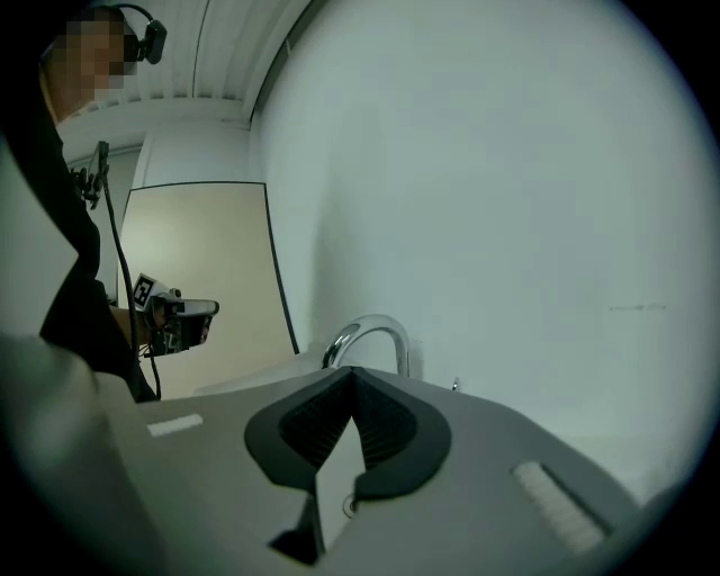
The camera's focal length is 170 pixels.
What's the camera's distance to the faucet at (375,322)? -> about 22.8 centimetres
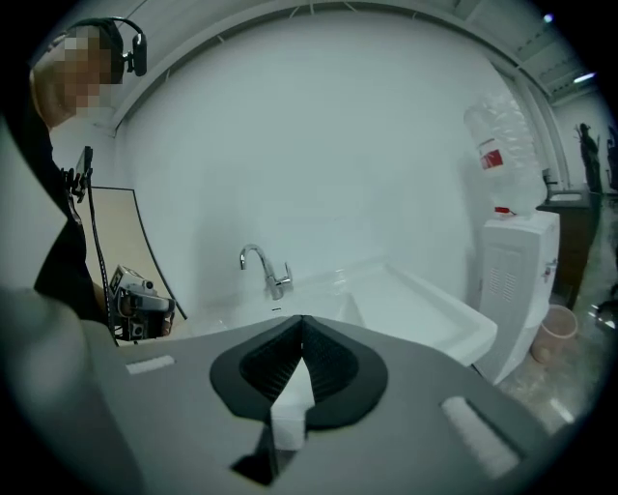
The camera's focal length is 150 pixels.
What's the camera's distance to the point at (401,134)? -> about 51.2 centimetres
